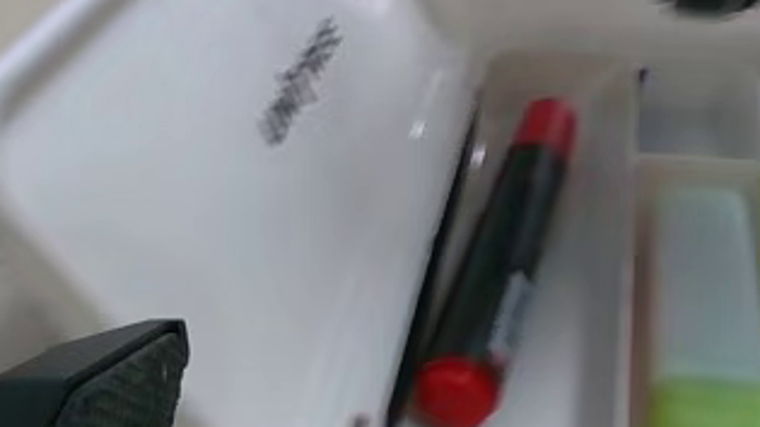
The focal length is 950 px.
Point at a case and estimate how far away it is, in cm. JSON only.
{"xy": [240, 143], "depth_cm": 18.8}
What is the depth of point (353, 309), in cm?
20.3
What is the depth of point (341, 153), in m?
0.221
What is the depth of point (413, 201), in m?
0.239
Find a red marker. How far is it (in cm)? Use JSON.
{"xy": [476, 341], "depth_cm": 20.1}
